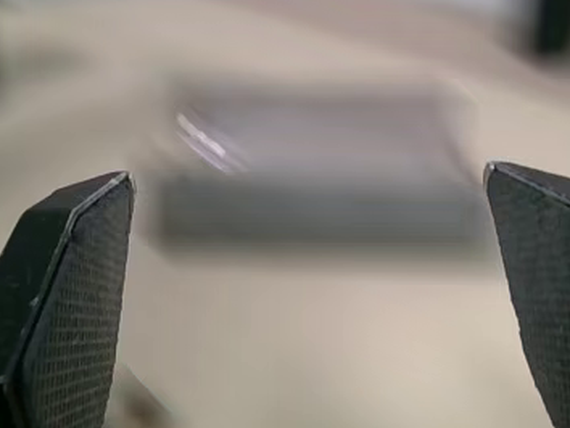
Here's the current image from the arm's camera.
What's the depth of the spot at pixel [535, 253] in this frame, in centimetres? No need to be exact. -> approx. 9 centimetres
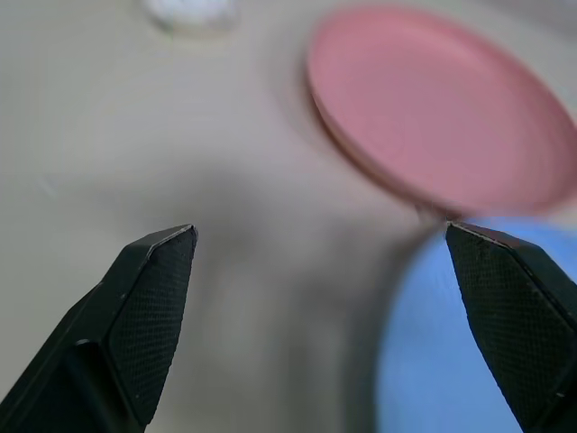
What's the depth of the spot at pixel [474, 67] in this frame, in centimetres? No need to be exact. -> approx. 29 centimetres
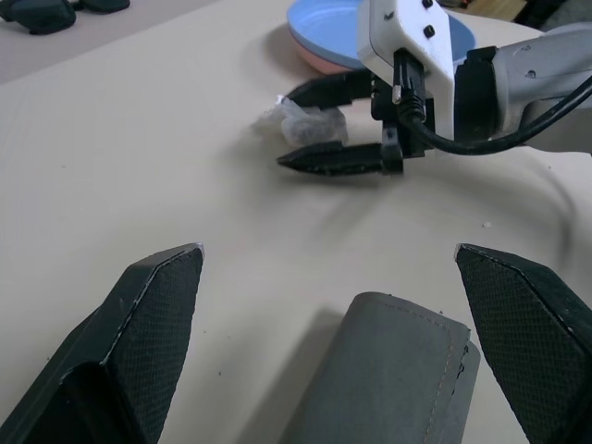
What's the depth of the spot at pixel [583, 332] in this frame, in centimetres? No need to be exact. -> approx. 6 centimetres
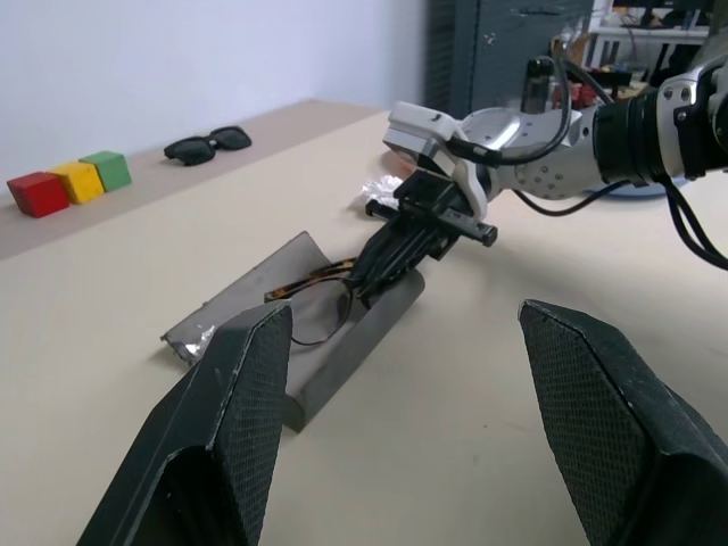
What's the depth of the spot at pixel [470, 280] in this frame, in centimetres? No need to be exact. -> approx. 38 centimetres
